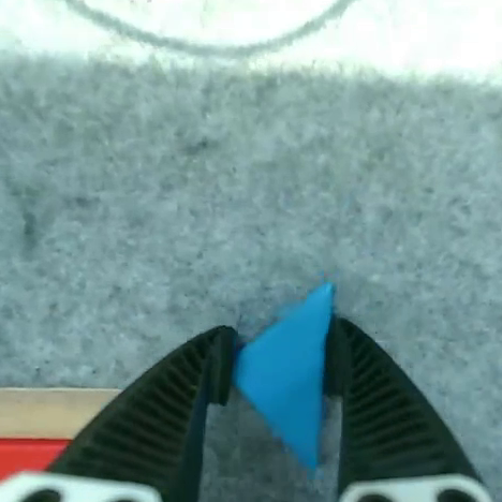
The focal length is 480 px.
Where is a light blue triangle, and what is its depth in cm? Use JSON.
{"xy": [289, 366], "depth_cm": 10.8}
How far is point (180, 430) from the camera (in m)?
0.088
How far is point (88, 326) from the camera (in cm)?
12.1
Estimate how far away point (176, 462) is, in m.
0.081
